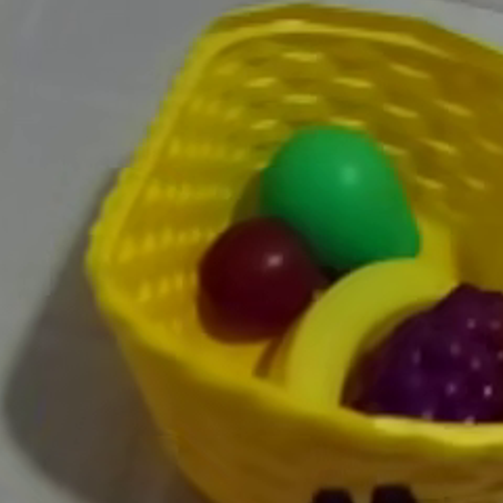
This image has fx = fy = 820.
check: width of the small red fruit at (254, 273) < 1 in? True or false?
false
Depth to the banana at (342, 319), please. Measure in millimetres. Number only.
335
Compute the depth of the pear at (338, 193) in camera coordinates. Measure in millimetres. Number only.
357
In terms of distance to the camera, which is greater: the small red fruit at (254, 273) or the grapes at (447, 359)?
small red fruit
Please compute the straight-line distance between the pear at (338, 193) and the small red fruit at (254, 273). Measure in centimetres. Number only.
5.4
